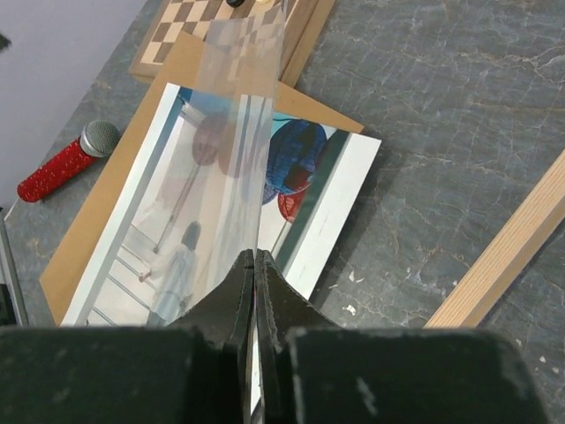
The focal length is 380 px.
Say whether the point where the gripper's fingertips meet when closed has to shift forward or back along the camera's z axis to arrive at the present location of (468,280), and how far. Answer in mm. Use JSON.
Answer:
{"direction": "forward", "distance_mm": 90}

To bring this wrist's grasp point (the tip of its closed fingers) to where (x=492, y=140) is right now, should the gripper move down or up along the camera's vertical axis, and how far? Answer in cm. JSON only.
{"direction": "up", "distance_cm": 6.8}

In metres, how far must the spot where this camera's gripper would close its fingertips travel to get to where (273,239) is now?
0.18

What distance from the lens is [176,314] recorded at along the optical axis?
0.37m

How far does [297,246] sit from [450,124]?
0.15m

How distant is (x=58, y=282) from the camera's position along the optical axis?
500 millimetres

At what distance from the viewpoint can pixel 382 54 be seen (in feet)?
1.13

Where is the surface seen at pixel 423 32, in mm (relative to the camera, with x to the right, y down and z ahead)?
(119, -153, 331)

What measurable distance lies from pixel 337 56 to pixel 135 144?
27.0 cm

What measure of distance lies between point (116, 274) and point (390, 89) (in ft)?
1.16

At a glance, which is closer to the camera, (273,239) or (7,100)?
(273,239)

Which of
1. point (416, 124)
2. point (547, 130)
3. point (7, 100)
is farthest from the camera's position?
point (7, 100)

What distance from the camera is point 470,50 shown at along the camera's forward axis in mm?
305

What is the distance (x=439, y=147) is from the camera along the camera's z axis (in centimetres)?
29.4

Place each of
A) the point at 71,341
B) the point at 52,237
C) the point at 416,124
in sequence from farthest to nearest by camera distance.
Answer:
1. the point at 52,237
2. the point at 416,124
3. the point at 71,341

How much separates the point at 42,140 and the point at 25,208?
14.9 centimetres

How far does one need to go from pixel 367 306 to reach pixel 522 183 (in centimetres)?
13.2

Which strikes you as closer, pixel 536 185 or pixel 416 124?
pixel 536 185

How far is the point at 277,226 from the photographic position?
12.84 inches

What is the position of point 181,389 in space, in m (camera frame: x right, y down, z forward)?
(-0.008, 0.015, 0.031)

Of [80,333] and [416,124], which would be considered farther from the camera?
[416,124]

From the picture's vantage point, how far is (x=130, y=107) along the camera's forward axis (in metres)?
0.55

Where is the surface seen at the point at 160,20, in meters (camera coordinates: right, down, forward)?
(-0.174, -0.272, 0.531)

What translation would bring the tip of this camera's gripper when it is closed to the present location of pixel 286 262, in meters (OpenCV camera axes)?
(0.013, 0.024, 0.163)

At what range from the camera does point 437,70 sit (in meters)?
0.31

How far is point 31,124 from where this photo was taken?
681mm
